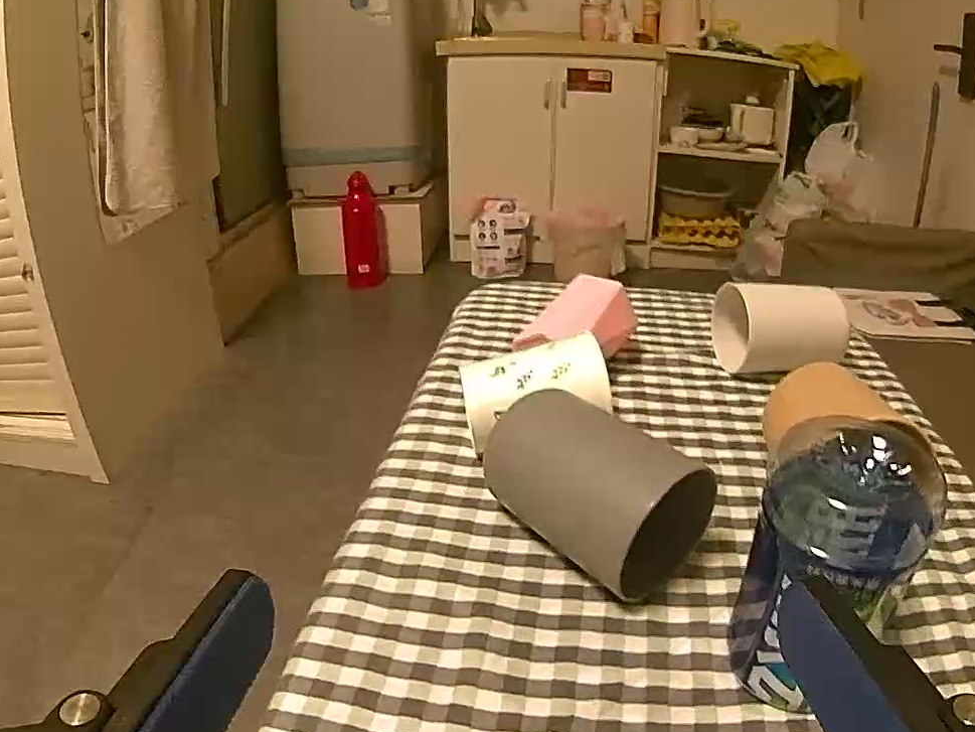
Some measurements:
To grasp the grey cup at x=605, y=492, the gripper must open about 6.6 cm.
Straight-line distance, the white paper cup at x=767, y=328 to the brown paper cup at x=823, y=388: 13.7 cm.
The true length of the grey cup at x=605, y=492, not its pixel size, is 11.5 cm.
Of the brown paper cup at x=823, y=388 and the white paper cup at x=767, y=328, the lower depth value goes to the brown paper cup.
